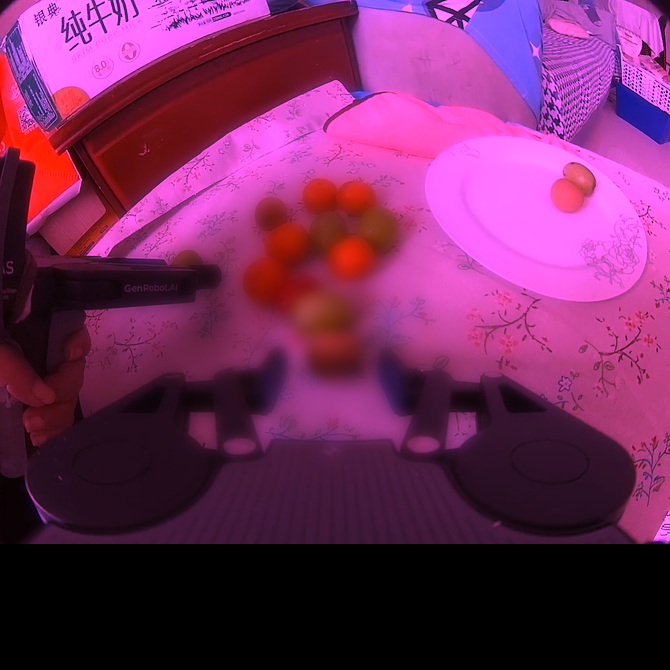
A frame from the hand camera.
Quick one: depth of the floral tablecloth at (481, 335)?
around 16.5 cm
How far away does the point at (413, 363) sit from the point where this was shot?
around 16.5 cm
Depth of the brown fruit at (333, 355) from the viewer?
around 14.8 cm
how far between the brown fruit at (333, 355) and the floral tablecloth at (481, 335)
around 8.8 cm
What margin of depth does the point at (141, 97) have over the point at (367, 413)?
around 12.3 cm
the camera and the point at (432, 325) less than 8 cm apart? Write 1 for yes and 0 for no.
0
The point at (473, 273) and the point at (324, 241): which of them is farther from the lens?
the point at (324, 241)
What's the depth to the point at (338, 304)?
around 17.7 cm
